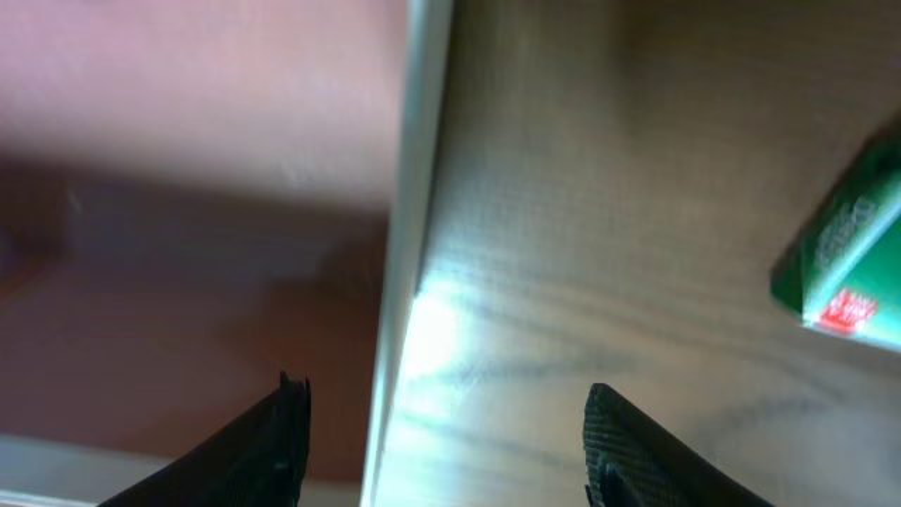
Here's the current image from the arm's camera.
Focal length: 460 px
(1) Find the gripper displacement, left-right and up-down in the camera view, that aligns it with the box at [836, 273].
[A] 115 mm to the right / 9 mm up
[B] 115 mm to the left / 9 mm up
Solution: A
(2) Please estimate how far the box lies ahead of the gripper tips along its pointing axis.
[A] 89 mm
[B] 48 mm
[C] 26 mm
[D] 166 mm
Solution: B
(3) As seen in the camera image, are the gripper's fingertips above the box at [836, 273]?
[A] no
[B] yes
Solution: A
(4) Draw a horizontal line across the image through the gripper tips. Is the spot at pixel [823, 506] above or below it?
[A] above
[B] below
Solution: B
